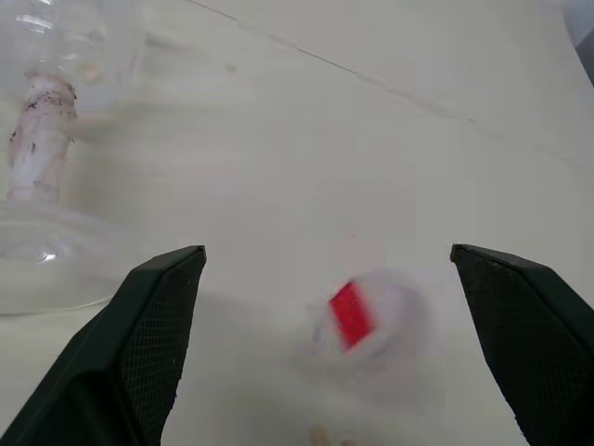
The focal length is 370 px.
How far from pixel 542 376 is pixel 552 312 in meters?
0.013

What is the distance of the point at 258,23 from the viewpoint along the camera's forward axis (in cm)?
28.7

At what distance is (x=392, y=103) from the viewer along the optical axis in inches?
11.31

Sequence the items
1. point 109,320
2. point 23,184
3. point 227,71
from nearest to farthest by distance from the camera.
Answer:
point 109,320 < point 23,184 < point 227,71

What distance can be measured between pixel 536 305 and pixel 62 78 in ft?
0.656

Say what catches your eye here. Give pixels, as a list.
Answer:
- small blurred red-and-white cap [357, 316]

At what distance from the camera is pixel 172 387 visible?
75 millimetres

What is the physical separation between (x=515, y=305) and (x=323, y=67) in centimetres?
25.3

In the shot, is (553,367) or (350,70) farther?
(350,70)

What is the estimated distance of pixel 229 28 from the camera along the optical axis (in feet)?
0.886

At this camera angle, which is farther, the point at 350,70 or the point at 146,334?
the point at 350,70

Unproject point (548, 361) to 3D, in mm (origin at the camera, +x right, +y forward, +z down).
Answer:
(46, 65, 25)

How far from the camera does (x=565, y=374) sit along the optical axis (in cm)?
6.1

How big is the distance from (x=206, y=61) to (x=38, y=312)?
17.6cm

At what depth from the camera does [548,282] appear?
0.070 metres

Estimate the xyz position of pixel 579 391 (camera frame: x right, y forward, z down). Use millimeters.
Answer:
(48, 60, 28)

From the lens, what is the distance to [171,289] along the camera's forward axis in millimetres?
77

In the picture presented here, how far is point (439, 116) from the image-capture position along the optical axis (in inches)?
11.74
